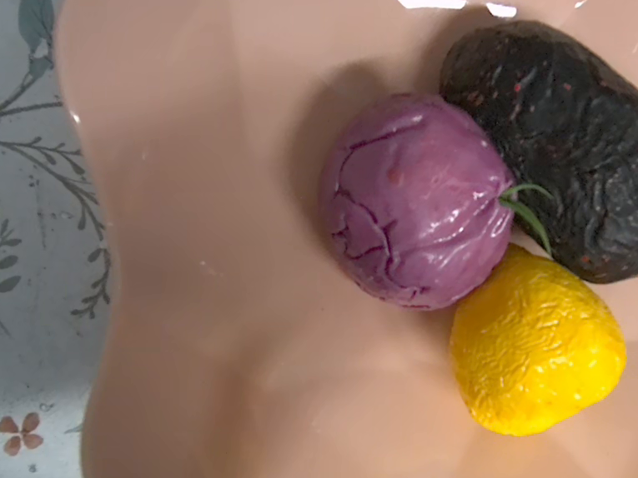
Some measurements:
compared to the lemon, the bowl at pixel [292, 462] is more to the left in this shot.
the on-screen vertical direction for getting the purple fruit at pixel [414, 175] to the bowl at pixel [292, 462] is down
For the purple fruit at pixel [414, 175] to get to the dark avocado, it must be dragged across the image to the right.
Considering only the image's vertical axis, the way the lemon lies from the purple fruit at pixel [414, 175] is down.
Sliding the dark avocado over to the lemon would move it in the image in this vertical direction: down.
